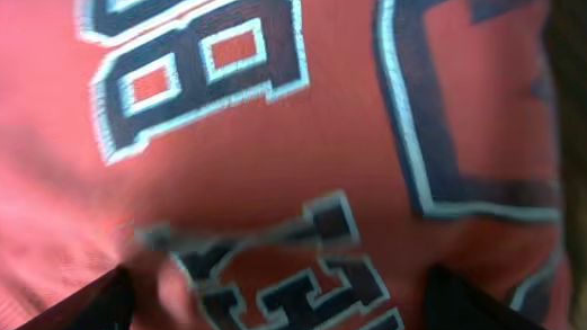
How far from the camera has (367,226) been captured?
9.9cm

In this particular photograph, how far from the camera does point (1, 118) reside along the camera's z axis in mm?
126

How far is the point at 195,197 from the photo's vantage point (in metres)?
0.102

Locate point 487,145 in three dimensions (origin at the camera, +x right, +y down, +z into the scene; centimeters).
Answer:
(5.1, -0.5, 9.9)

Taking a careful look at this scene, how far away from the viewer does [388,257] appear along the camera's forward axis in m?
0.099

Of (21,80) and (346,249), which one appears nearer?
(346,249)

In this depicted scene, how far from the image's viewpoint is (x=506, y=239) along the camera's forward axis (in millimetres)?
99

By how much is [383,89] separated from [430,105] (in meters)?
0.013

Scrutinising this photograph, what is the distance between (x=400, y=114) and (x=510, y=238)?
0.144ft

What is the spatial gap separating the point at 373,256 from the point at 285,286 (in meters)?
0.025

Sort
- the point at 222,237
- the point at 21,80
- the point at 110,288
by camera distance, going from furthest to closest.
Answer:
the point at 21,80 → the point at 222,237 → the point at 110,288

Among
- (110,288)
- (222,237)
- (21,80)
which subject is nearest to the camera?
(110,288)

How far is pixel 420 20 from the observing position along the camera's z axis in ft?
0.315

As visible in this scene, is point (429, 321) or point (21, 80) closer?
point (429, 321)

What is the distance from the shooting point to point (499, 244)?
0.325 ft

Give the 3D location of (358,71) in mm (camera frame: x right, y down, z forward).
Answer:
(17, -25, 99)

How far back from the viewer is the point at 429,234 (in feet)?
0.324

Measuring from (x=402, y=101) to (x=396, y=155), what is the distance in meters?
0.014

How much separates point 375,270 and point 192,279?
5.1 centimetres

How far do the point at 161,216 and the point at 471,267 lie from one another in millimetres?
86

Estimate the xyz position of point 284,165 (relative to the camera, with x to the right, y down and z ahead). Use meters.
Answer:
(-0.003, 0.000, 0.100)

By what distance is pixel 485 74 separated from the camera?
0.319 ft
